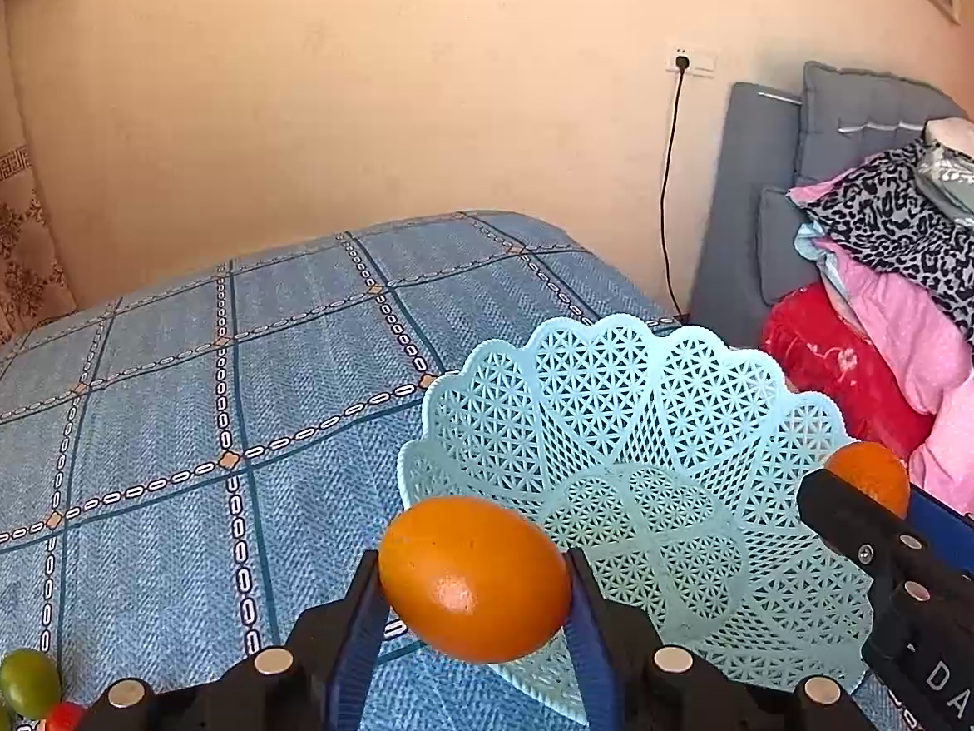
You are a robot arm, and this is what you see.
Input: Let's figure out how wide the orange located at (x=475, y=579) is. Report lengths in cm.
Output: 4.2 centimeters
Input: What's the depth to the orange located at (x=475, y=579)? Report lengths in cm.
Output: 9.6 centimeters
